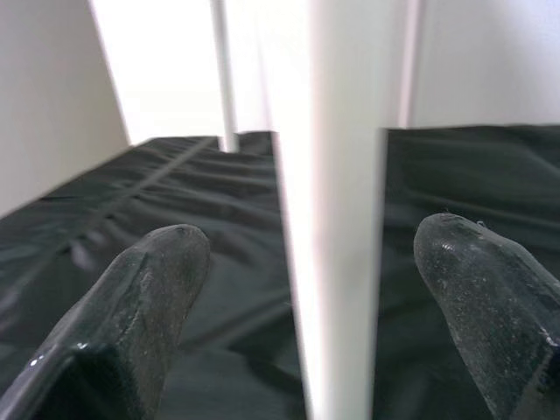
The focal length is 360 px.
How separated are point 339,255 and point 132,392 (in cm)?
5.8

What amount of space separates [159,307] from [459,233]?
69mm

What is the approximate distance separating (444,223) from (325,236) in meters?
0.031

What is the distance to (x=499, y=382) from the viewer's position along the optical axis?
68 millimetres

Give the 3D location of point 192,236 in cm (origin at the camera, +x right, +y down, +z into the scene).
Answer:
(-2.4, 0.7, 9.5)

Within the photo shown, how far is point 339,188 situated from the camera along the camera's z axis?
10.1 cm

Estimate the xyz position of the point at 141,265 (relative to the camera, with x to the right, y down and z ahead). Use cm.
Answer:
(-2.8, 1.1, 7.0)

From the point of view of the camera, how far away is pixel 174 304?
0.077 meters

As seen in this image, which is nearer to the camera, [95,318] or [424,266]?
[95,318]

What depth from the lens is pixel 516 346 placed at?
0.063 m

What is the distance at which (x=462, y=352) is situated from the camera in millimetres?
80

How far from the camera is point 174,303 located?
0.254 feet

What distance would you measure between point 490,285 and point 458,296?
12mm

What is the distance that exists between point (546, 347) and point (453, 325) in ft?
0.088

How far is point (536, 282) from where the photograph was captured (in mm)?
64

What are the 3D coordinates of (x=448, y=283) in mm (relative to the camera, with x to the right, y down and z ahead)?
(39, 18, 85)

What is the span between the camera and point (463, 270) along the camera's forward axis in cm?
7.8

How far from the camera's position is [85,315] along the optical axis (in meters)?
0.060
